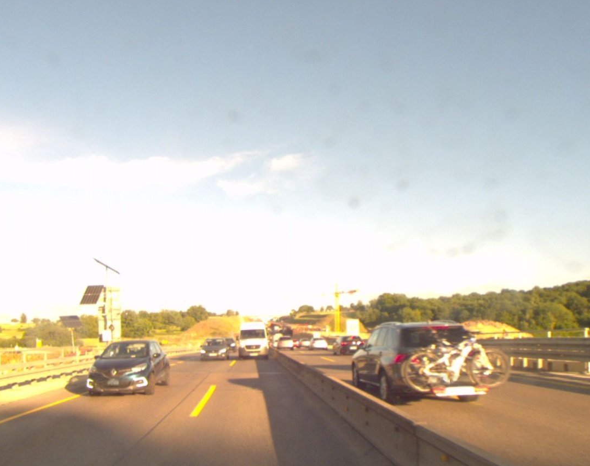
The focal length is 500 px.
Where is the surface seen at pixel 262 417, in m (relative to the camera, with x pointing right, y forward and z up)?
(-0.68, 9.57, -3.68)

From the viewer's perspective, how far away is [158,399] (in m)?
12.6

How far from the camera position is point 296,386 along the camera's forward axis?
14948 millimetres

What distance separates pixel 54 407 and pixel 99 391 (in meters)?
1.19

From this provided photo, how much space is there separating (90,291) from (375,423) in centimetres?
2580

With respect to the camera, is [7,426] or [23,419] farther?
[23,419]

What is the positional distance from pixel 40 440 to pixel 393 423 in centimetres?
594

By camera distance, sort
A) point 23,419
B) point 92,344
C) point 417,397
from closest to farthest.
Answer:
point 417,397, point 23,419, point 92,344

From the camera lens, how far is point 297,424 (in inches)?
341

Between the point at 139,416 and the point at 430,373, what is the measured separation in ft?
20.0

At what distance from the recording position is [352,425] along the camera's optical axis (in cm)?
783

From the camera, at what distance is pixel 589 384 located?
1407 cm

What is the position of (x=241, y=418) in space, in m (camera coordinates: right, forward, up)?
(-1.10, 9.45, -3.67)

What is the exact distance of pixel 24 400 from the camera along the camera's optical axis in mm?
12682

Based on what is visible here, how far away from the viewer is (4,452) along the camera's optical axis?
22.3ft

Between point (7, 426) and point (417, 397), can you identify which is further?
point (7, 426)

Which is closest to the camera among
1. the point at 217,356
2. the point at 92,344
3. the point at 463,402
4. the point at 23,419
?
the point at 463,402

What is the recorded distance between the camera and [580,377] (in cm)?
1533

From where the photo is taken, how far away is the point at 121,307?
95.8 feet

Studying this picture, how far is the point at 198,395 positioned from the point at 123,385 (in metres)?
2.30

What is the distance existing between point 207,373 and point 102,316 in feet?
35.6

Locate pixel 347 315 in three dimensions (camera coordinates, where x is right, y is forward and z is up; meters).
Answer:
(5.34, 53.42, -8.76)

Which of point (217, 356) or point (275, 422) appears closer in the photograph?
point (275, 422)
